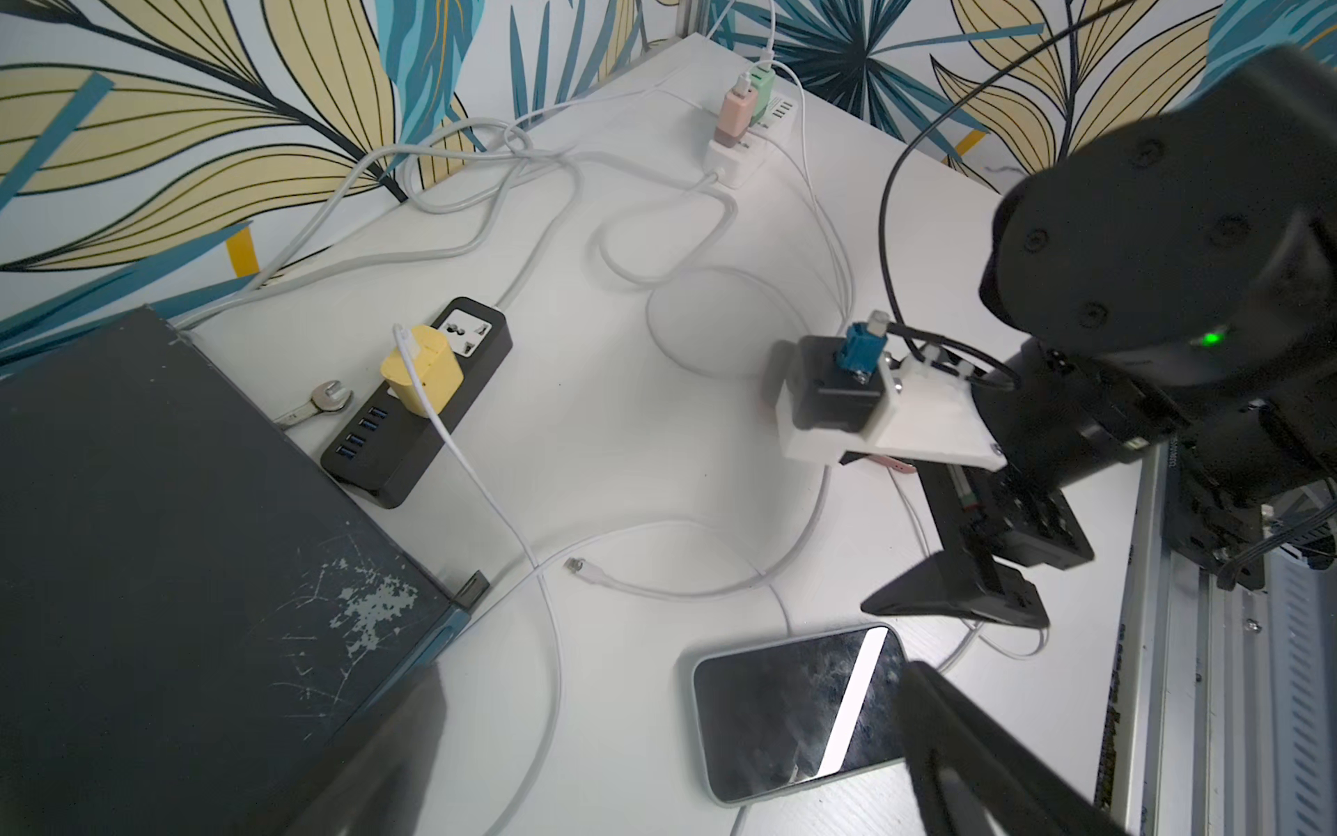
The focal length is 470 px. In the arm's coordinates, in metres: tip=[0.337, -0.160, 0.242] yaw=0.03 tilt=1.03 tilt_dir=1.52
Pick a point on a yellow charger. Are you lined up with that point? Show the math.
Yellow charger: pixel (429, 346)
Spot straight below the gripper: (621, 711)
Offset right in the image ≈ -0.138 m
Offset up in the image ≈ 0.191 m
Image right, in the arm's axes = (cos(yaw), sin(yaw)) = (cos(0.03), sin(0.03)) = (1.000, 0.030)
Image up, in the arm's axes = (-sin(yaw), cos(yaw)) = (-0.030, 1.000)
Move = offset right × image right + offset up × image up = -0.138 × (1.000, 0.030) + 0.191 × (-0.030, 1.000) = (-0.144, 0.187) m
New position = tip + move = (0.337, -0.160) + (-0.144, 0.187) = (0.193, 0.027) m
Length of the move = √((-0.144)² + 0.187²) = 0.236 m
Lined up (within 0.02 m)? 0.236 ≥ 0.02, so no
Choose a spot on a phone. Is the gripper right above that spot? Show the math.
Phone: pixel (791, 703)
Spot straight below the gripper: (621, 711)
Offset right in the image ≈ 0.104 m
Offset up in the image ≈ 0.003 m
Image right, in the arm's axes = (cos(yaw), sin(yaw)) = (cos(0.03), sin(0.03)) = (1.000, 0.030)
Image up, in the arm's axes = (-sin(yaw), cos(yaw)) = (-0.030, 1.000)
Move = offset right × image right + offset up × image up = 0.104 × (1.000, 0.030) + 0.003 × (-0.030, 1.000) = (0.104, 0.006) m
New position = tip + move = (0.337, -0.160) + (0.104, 0.006) = (0.441, -0.154) m
Length of the move = √(0.104² + 0.006²) = 0.104 m
Lined up (within 0.02 m)? 0.104 ≥ 0.02, so no
